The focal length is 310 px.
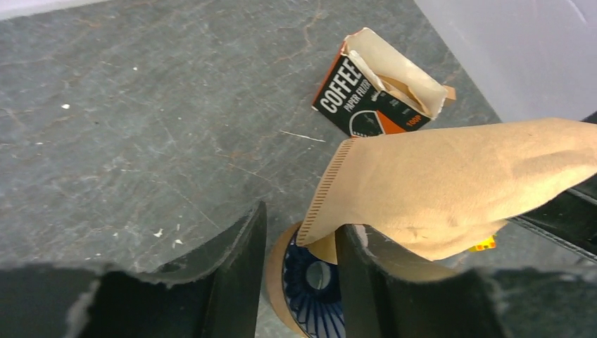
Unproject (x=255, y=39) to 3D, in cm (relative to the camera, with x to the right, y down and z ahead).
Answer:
(-7.6, -20.9, 48.7)

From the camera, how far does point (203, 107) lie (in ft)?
1.401

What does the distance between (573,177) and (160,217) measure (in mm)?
378

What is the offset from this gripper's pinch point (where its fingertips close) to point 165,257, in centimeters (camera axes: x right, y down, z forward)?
(-15.9, 8.4, 20.6)

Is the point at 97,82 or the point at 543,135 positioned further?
the point at 97,82

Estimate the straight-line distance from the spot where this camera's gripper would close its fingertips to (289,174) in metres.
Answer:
0.278

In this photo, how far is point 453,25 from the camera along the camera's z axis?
605 mm

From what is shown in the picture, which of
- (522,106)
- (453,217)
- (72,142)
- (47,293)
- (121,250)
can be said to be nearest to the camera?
(47,293)

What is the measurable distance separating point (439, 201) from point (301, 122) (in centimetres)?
35.5

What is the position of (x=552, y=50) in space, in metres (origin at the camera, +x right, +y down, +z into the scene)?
(0.409, -0.197, 0.495)

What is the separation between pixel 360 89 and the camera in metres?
0.380

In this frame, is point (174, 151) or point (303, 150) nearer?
point (174, 151)

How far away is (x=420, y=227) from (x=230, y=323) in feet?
0.260

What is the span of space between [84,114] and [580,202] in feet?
1.579

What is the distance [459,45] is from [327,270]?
0.550 m

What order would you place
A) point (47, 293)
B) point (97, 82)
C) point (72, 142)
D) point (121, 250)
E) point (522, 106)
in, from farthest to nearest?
point (522, 106) → point (97, 82) → point (72, 142) → point (121, 250) → point (47, 293)

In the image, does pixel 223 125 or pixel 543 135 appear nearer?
pixel 543 135

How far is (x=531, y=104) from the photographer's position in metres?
0.554

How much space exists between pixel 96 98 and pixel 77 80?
3.6cm

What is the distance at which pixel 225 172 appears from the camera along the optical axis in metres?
0.405

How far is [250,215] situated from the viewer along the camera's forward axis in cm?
11.8

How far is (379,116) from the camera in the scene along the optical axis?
0.394m

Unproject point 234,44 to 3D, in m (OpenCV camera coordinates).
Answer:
(-0.108, -0.195, 0.474)

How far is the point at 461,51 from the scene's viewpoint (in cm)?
60.0

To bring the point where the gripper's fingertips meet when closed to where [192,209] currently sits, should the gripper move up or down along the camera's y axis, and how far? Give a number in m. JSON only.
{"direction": "down", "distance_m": 0.031}

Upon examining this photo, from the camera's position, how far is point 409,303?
48mm

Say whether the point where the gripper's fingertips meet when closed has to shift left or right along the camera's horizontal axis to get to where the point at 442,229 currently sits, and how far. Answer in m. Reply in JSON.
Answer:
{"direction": "right", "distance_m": 0.056}
